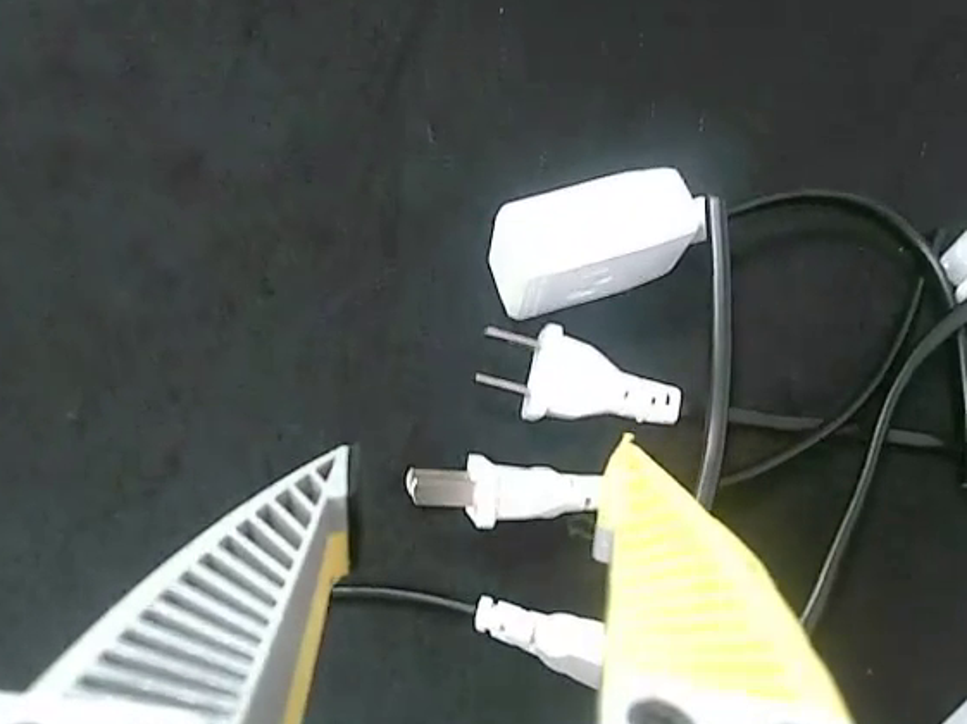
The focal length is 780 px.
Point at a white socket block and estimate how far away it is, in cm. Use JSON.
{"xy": [597, 242], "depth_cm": 19.3}
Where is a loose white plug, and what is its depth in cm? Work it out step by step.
Pixel: (502, 493)
Opposite edges: (495, 525), (506, 464)
Apparent span = sqrt((506 - 495)^2 + (525 - 464)^2) = 62 px
Real span ≈ 1.5 cm
Distance = focal length * real span / apparent span = 780 * 1.5 / 62 = 18.9 cm
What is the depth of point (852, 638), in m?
0.18
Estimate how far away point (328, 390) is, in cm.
20.8
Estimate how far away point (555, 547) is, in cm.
19.3
